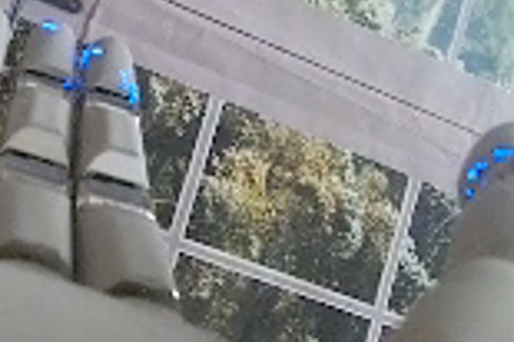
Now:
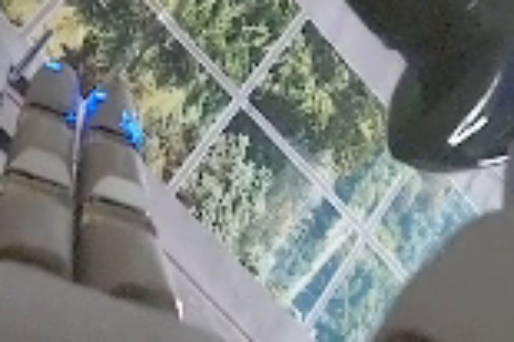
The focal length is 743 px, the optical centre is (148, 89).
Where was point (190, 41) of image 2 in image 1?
out of view
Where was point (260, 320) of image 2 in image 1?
[398, 73]
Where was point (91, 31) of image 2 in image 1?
out of view
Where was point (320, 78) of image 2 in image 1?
out of view
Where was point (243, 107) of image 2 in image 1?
out of view
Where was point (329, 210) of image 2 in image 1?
out of view
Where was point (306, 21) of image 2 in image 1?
out of view
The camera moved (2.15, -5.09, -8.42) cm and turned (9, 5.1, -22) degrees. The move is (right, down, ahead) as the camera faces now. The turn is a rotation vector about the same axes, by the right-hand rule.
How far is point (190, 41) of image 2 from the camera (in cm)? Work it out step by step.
Match in image 1: out of view, so can't triangulate
Depth ~ 74.4 cm
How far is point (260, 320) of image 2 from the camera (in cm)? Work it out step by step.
Match in image 1: (398, 73)
Lens distortion: small, but non-square pixels can throw off triangulation
Depth ~ 74.5 cm
